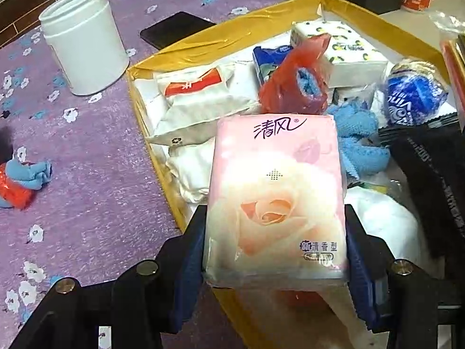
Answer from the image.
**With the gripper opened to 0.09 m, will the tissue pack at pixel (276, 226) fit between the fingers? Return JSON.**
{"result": true}

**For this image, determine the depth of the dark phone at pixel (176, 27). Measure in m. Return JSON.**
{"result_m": 0.348}

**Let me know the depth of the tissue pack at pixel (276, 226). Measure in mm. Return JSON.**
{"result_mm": 96}

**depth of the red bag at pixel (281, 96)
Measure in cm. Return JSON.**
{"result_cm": 15.4}

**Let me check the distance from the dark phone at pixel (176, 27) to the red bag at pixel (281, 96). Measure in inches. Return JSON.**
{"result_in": 10.4}

